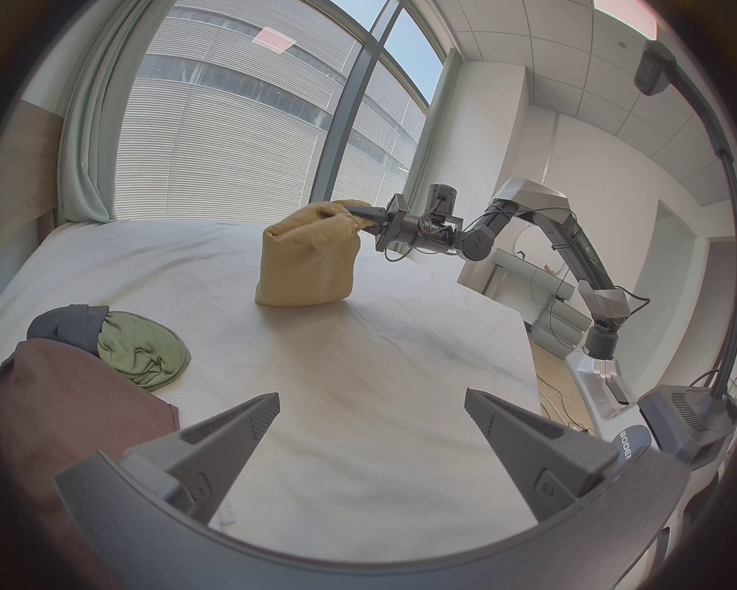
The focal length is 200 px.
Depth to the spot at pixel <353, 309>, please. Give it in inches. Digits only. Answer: 18.2
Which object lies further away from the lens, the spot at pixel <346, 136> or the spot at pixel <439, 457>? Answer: spot at pixel <346, 136>
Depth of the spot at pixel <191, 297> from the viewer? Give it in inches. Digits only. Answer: 11.6
